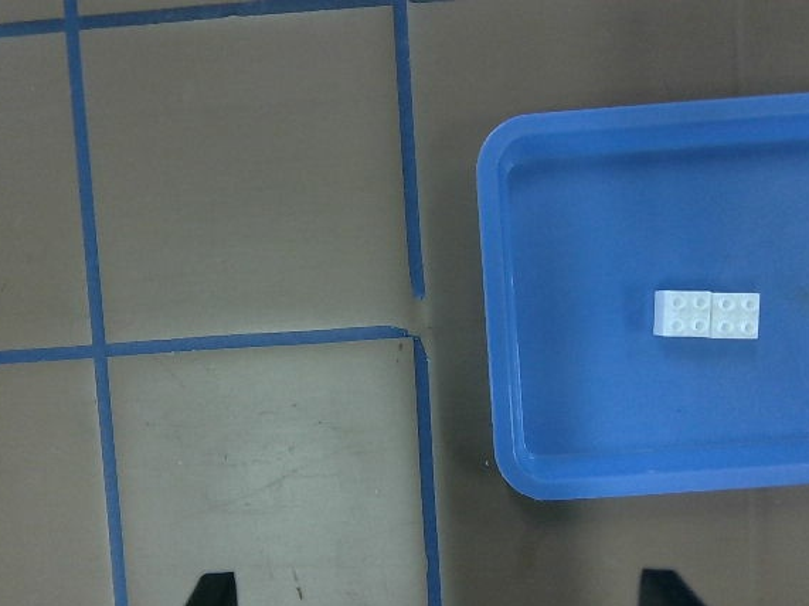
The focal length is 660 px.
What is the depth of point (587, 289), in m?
0.481
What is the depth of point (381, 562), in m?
0.501
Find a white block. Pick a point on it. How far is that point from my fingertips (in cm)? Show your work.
Where the fingertips would meet: pixel (441, 577), depth ≈ 16.0 cm
White block: pixel (680, 310), depth ≈ 46.0 cm
Ahead = object depth - fingertip depth = 46.0 - 16.0 = 30.0 cm
Right of the fingertips ≈ 19.1 cm
Down from the fingertips ≈ -8.0 cm
Total distance = sqrt(ahead^2 + right^2 + down^2) = sqrt(30.0^2 + 19.1^2 + (-8.0)^2) = 36.5 cm
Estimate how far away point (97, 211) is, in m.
0.491
